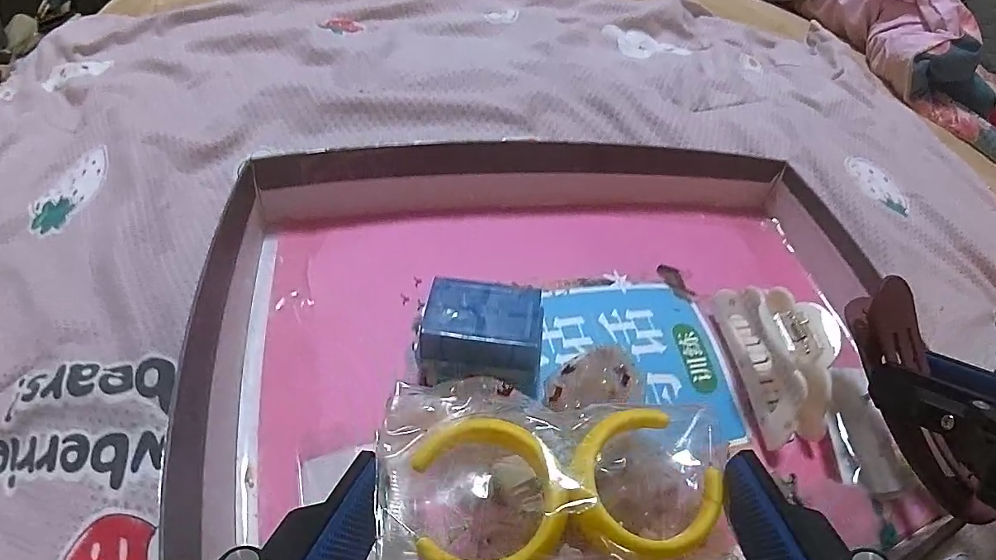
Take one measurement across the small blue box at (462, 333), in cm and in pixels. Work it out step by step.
Actual span ~ 4.4 cm
Endpoints: (416, 329), (542, 342)
Span in pixels = sqrt((542 - 416)**2 + (342 - 329)**2) = 127 px
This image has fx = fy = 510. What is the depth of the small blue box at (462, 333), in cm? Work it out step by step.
Distance from the camera = focal length * actual span / span in pixels = 510 * 4.4 / 127 = 17.7 cm
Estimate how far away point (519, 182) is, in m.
0.247
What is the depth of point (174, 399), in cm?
12.1
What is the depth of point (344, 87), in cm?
28.5
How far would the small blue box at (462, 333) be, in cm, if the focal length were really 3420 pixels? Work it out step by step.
Distance from the camera = focal length * actual span / span in pixels = 3420 * 4.4 / 127 = 118.5 cm
